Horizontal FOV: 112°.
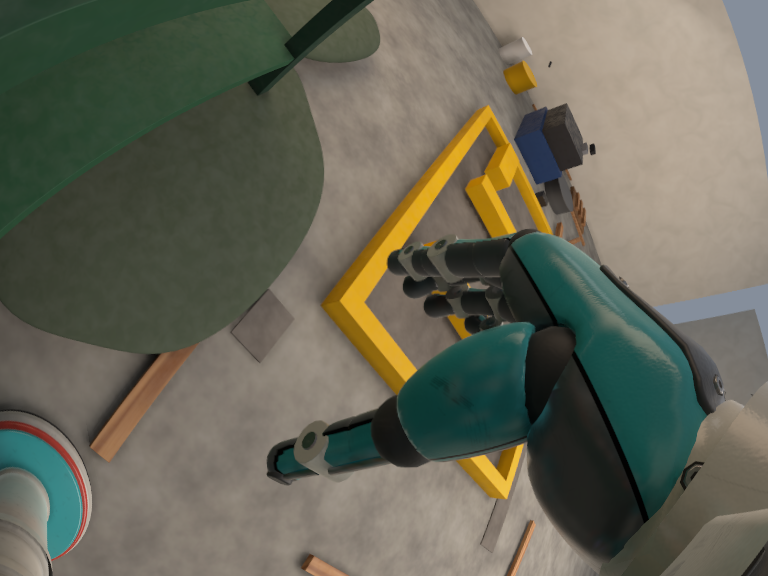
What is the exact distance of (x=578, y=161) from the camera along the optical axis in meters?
3.530

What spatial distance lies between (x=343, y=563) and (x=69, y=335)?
131.3cm

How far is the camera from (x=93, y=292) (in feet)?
2.711

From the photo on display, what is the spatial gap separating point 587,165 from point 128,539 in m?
6.096

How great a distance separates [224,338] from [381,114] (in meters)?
1.512

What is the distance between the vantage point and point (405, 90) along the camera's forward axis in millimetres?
2305

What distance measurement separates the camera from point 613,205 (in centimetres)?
515.2

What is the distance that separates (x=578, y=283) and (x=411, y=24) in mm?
3287

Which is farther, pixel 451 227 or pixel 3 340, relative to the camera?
pixel 451 227

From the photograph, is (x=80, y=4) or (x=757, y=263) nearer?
(x=80, y=4)

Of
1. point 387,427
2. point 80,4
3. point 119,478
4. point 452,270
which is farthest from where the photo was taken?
point 119,478

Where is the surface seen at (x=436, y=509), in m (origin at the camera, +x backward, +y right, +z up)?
(-1.800, 0.272, -1.146)

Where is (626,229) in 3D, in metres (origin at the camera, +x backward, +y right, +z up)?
(-5.281, 3.781, 0.912)

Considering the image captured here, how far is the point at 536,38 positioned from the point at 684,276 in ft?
14.510

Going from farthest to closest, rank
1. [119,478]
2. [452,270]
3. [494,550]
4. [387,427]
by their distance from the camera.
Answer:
[494,550]
[119,478]
[452,270]
[387,427]

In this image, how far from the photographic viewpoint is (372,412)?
0.076 m

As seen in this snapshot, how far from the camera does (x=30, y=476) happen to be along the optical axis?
0.547 meters

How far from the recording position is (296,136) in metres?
1.439

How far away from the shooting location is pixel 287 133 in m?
1.404

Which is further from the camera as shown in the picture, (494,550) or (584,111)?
(584,111)

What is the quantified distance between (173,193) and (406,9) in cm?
265.2

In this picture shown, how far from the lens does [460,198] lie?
2.477 metres

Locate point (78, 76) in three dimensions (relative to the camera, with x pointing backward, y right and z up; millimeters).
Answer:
(-626, -713, 493)
